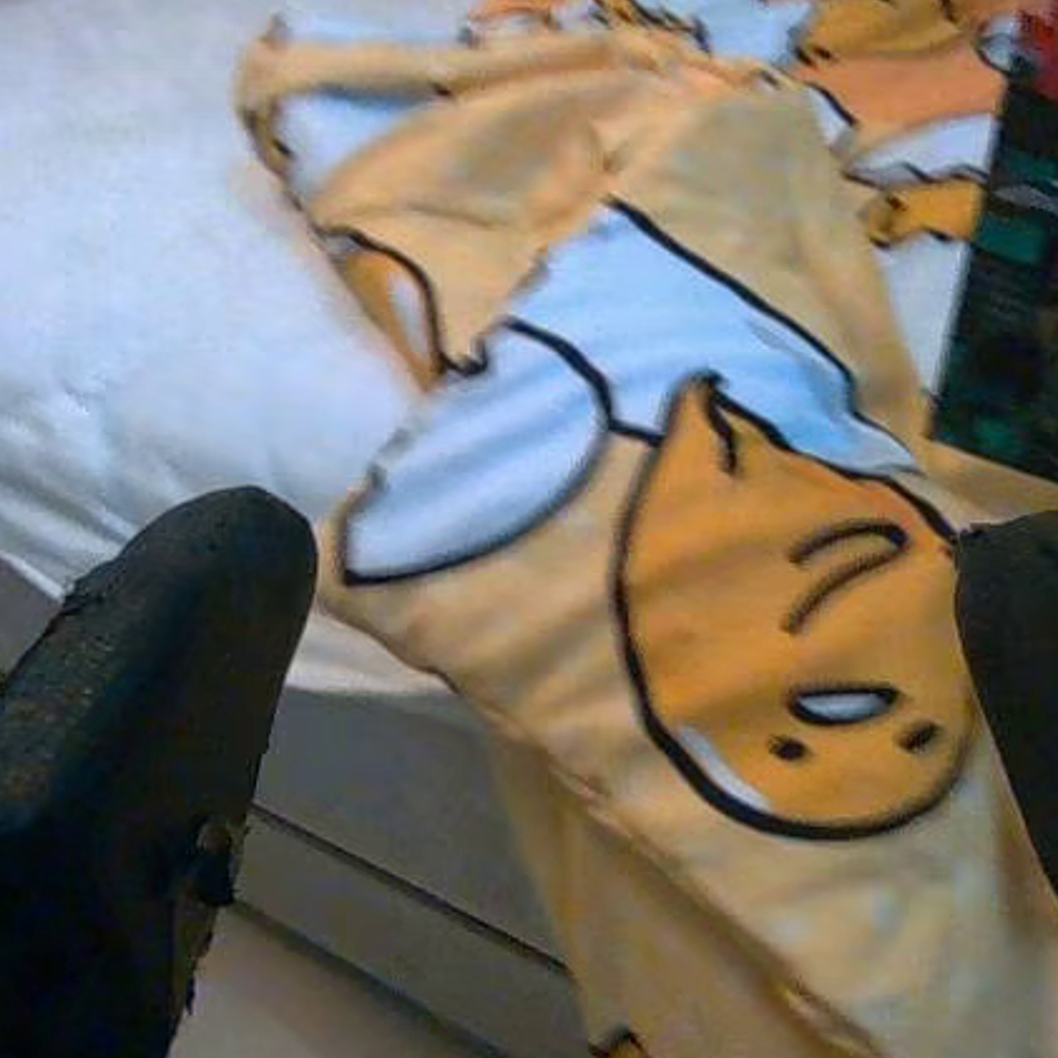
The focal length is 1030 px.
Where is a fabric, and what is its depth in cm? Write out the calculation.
Pixel: (652, 521)
Edge pixels: (389, 643), (931, 482)
Span in pixels = √((931 - 389)² + (643 - 482)²) = 565 px
True span ≈ 19.1 cm
Depth = focal length · true span / span in pixels = 1030 · 19.1 / 565 = 34.8 cm
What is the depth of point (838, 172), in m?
0.497
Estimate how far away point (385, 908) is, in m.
0.662
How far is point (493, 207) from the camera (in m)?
0.503
